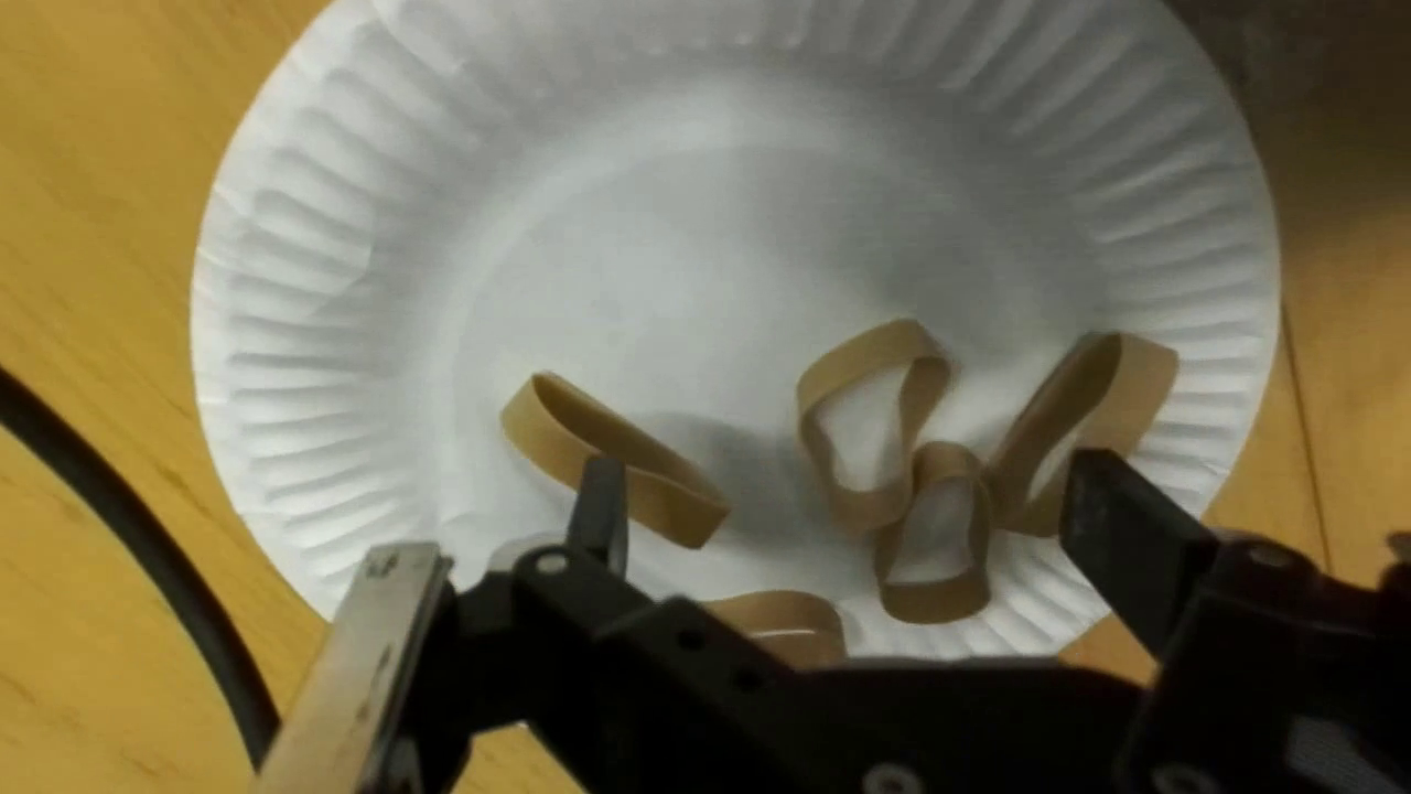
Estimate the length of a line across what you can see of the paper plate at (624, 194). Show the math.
Real size ≈ 22.1 cm
Edge pixels: (192, 328), (1275, 328)
Size in pixels = 1275 - 192 = 1083 px
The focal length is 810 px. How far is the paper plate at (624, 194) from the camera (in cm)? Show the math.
Depth = focal length · real size / size in pixels = 810 · 22.1 / 1083 = 16.5 cm
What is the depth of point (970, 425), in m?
0.19
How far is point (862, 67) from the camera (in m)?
0.14
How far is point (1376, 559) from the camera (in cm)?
21.6
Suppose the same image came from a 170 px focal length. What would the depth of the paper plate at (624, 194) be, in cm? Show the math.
Depth = focal length · real size / size in pixels = 170 · 22.1 / 1083 = 3.5 cm
